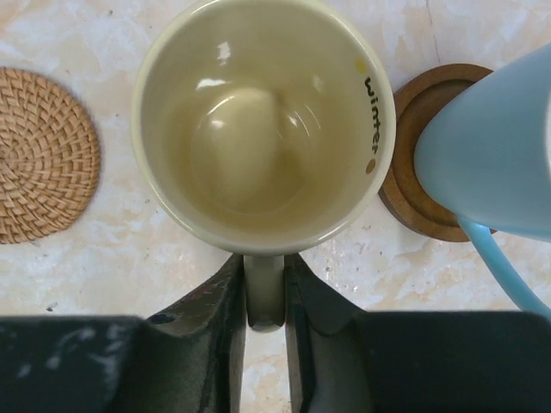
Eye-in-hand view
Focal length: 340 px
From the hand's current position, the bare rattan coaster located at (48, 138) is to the left.
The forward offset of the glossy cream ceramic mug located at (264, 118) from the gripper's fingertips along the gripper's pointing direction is 0.039 m.
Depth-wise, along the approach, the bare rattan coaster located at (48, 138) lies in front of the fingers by 0.070 m.
